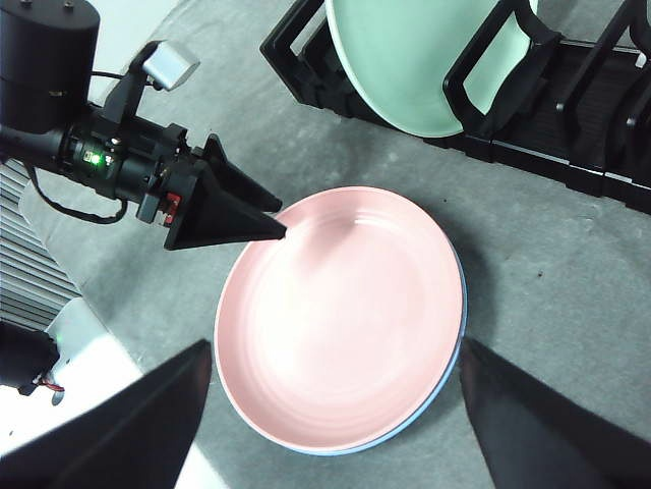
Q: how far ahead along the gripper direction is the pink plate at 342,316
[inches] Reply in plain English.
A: Depth-wise, along the approach, the pink plate at 342,316 lies in front of the fingers by 8.3 inches.
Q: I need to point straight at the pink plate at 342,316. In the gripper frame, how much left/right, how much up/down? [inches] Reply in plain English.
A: In gripper coordinates, pointing the fingers straight at the pink plate at 342,316 calls for a shift of 0.3 inches right and 4.4 inches down.
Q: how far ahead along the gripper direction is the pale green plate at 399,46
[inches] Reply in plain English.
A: Depth-wise, along the approach, the pale green plate at 399,46 lies in front of the fingers by 10.4 inches.
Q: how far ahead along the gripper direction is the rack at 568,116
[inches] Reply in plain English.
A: Depth-wise, along the approach, the rack at 568,116 lies in front of the fingers by 7.4 inches.
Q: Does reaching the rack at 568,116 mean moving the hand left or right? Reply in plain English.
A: The rack at 568,116 lies to the gripper's right.
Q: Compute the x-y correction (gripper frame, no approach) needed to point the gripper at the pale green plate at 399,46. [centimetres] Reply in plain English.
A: The alignment correction needed for the pale green plate at 399,46 in the tool frame is 4.8 centimetres right and 8.5 centimetres up.
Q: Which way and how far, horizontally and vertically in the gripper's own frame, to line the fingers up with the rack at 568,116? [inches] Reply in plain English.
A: The sideways and vertical offset from the gripper's axis to the rack at 568,116 is 5.6 inches right and 1.7 inches up.
